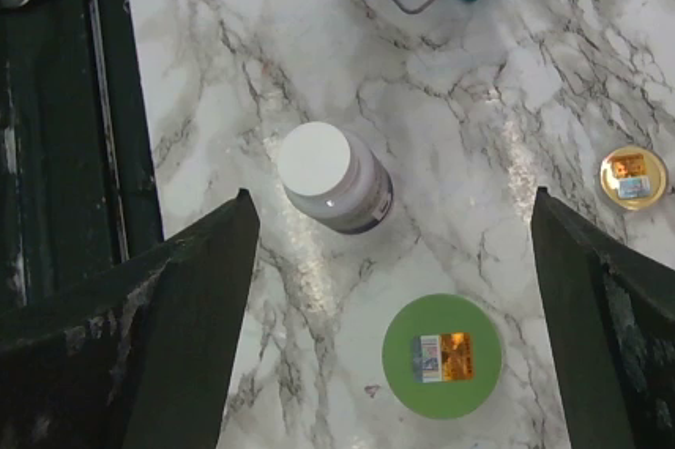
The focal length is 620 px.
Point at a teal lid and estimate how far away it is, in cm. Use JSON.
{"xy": [442, 344], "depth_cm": 25.2}
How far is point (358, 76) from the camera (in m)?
0.414
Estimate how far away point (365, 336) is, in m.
0.361
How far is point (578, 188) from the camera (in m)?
0.369
